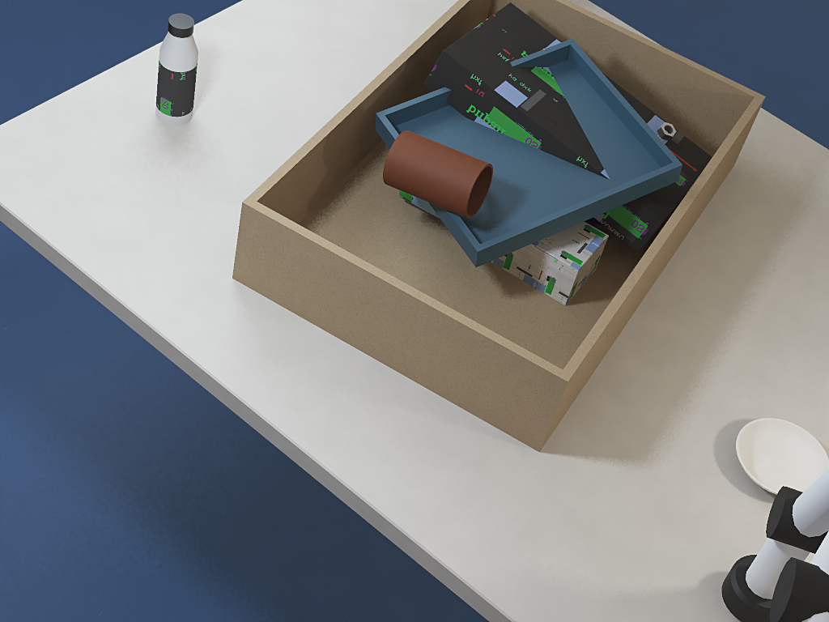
- the mug near (437, 174) range from camera: 1.63 m
- nearer the camera, the spot at (40, 480) or the tray near (534, 176): The tray near (534, 176)
- closest to lens, the spot at (680, 88) or the spot at (404, 159): The spot at (404, 159)
- viewer distance to the spot at (733, 75): 3.23 m
- the spot at (581, 59) compared to the spot at (702, 59), nearer: The spot at (581, 59)
